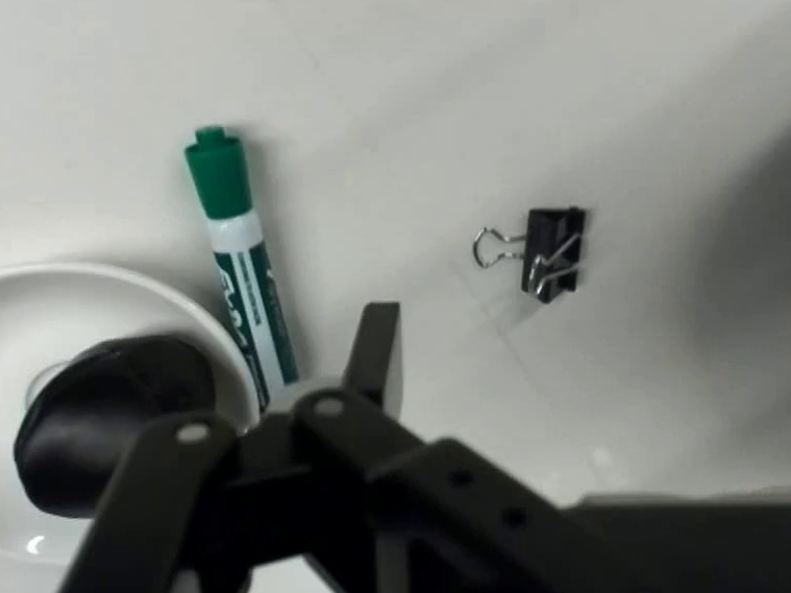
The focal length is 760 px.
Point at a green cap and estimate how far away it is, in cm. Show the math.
Location: (214, 155)
Opposite edges: (208, 126), (227, 218)
Size in the image = √((227 - 208)² + (218 - 126)²) = 94 px
Actual size ≈ 3.0 cm
Distance = focal length × actual size / size in the image = 760 × 3.0 / 94 = 24.3 cm
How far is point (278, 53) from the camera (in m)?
0.244
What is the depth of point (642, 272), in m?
0.303
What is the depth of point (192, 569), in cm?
8.5
